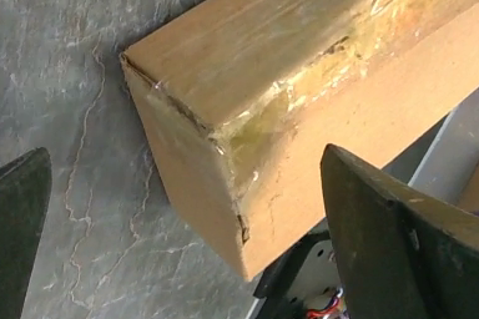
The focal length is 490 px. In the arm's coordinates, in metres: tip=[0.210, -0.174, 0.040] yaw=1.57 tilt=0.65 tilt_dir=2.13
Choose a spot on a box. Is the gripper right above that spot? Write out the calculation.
Box: at (346, 35)
Going straight down, the gripper lands at: (185, 160)
Offset right in the picture ≈ 0.048 m
Offset up in the picture ≈ 0.035 m
Picture right, in the arm's axes = (cos(yaw), sin(yaw)) = (cos(1.57), sin(1.57)) = (0.001, 1.000)
Picture up, in the arm's axes = (-sin(yaw), cos(yaw)) = (-1.000, 0.001)
Move = offset right · picture right + offset up · picture up = 0.048 · (0.001, 1.000) + 0.035 · (-1.000, 0.001) = (-0.035, 0.048) m
New position = tip + move = (0.210, -0.174) + (-0.035, 0.048) = (0.175, -0.126) m
Distance to move = √((-0.035)² + 0.048²) = 0.059 m
Lined up (within 0.02 m)? 0.059 ≥ 0.02, so no
